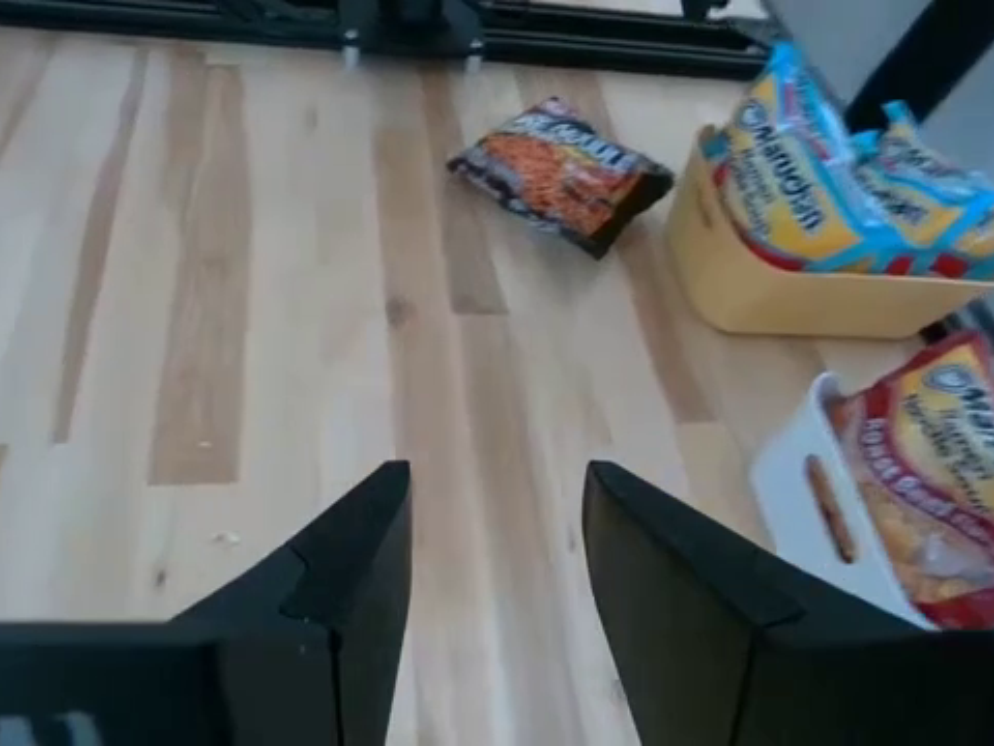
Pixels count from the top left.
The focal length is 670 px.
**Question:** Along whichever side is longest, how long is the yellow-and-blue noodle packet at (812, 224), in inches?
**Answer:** roughly 4.9 in

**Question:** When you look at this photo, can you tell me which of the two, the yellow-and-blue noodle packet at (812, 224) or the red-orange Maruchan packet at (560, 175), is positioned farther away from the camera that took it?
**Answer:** the red-orange Maruchan packet

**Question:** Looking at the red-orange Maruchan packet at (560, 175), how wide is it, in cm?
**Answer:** roughly 11.9 cm

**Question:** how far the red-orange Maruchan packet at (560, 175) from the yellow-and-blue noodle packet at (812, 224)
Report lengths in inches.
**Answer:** roughly 6.5 in

